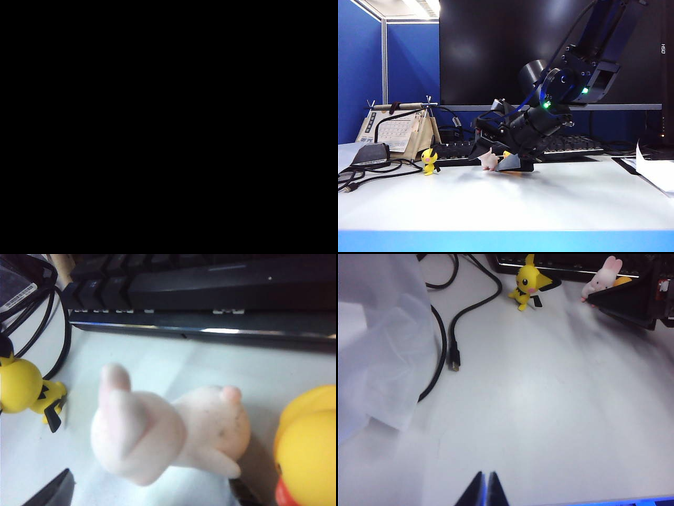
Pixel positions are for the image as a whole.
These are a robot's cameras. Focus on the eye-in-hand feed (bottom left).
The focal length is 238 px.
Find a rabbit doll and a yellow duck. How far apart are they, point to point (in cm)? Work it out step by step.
Rabbit doll: pixel (163, 433), depth ~ 8.0 cm
Yellow duck: pixel (307, 449), depth ~ 6.2 cm
Offset in the image plane ~ 3.8 cm
Depth offset = 8.0 - 6.2 = 1.8 cm
Straight-line distance = sqrt(offset in the image plane**2 + depth offset**2) = sqrt(3.8**2 + 1.8**2) = 4.2 cm
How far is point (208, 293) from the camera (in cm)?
10.9
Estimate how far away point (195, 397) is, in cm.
9.6
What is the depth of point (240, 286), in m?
0.10
